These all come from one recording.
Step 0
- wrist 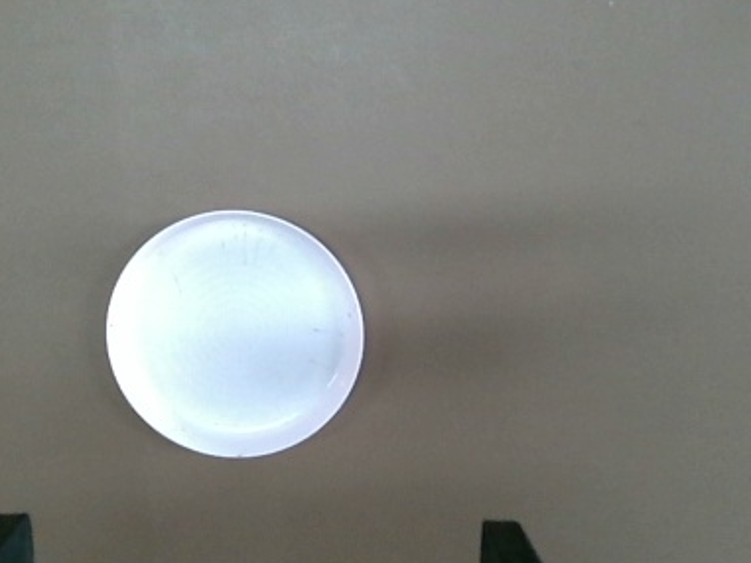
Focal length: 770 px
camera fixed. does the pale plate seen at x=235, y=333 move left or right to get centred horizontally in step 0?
right

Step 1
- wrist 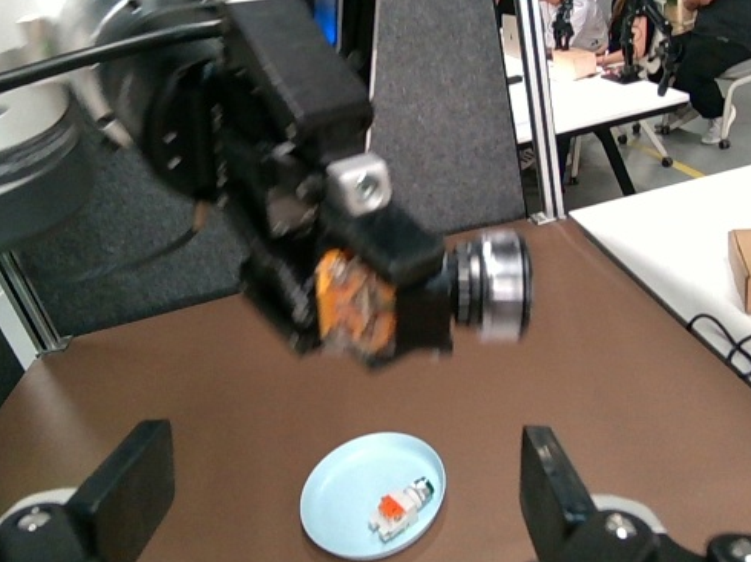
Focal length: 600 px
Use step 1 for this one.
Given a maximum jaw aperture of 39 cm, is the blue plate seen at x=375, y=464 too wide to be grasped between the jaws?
no

